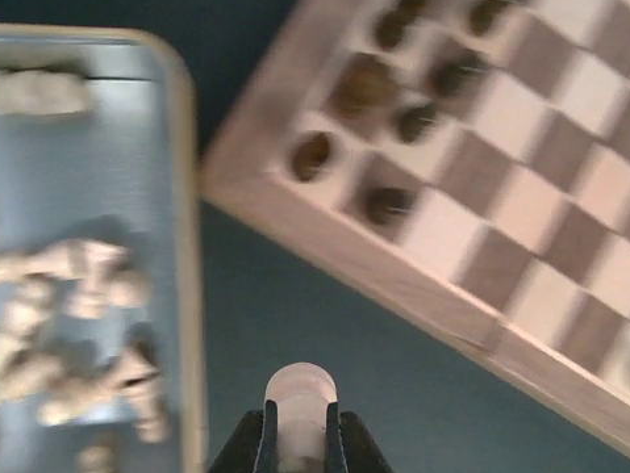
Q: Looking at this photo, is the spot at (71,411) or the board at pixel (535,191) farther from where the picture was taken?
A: The board at pixel (535,191).
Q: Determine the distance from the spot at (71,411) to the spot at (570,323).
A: About 21.5 centimetres.
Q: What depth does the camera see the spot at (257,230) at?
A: About 23.2 centimetres.
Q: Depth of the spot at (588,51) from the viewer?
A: About 23.9 centimetres.
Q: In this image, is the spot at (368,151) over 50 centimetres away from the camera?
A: No.
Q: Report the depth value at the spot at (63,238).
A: About 21.4 centimetres.
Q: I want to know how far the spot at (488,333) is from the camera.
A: About 22.5 centimetres.
